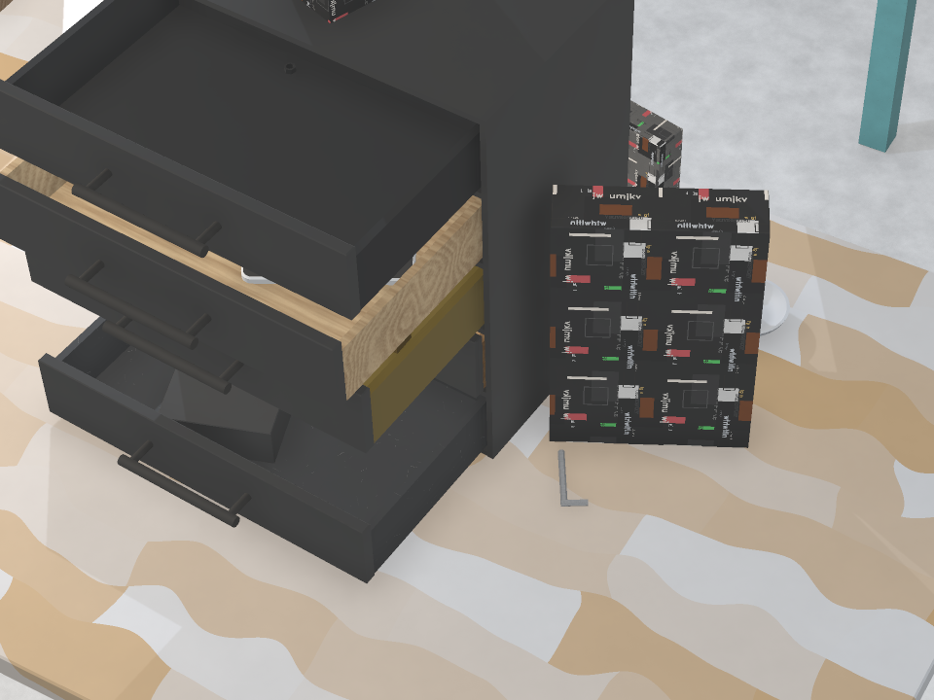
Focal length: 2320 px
(1) Distance of the spot at (72, 398) from the lens, in centimeters? Number only.
Solution: 220
(2) Let me check the distance from the box @ (656, 313) to the hex key @ (563, 484). [centimeters] Number only.
Solution: 20
(3) Estimate depth: the hex key @ (563, 484). [centimeters] Number only.
Solution: 217
(4) What's the z-distance of the spot at (437, 396) from the camera, in centimeters? Number only.
Solution: 224
(5) From the camera's point of view, is the box @ (656, 313) more than 500 centimetres away?
Solution: Nope
